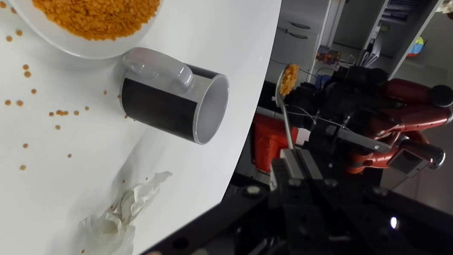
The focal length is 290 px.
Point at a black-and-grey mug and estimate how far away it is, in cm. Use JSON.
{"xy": [159, 107], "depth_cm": 31.8}
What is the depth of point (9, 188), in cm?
24.2
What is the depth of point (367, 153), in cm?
205.6
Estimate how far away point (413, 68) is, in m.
2.798
